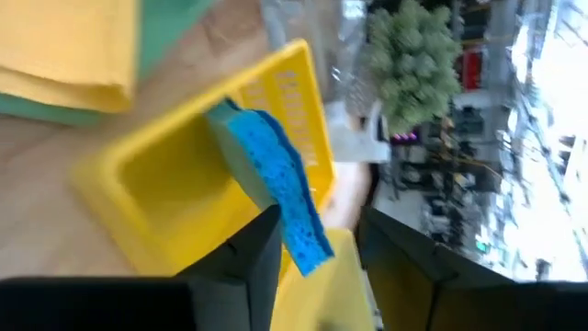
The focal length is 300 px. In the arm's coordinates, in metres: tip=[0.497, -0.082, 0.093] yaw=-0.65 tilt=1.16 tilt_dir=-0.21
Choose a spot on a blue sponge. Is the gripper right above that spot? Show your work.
Blue sponge: pixel (275, 188)
Where the gripper would land: (140, 206)
Offset right in the image ≈ 0.003 m
Offset up in the image ≈ 0.010 m
Image right, in the arm's axes = (cos(yaw), sin(yaw)) = (cos(-0.65), sin(-0.65)) = (0.796, -0.605)
Image up, in the arm's axes = (-sin(yaw), cos(yaw)) = (0.605, 0.796)
Move = offset right * image right + offset up * image up = 0.003 * (0.796, -0.605) + 0.010 * (0.605, 0.796) = (0.008, 0.006) m
Target = tip + move = (0.497, -0.082) + (0.008, 0.006) = (0.505, -0.076) m
Distance to move = sqrt(0.008^2 + 0.006^2) = 0.010 m
Lined up (within 0.02 m)? 0.010 < 0.02, so yes
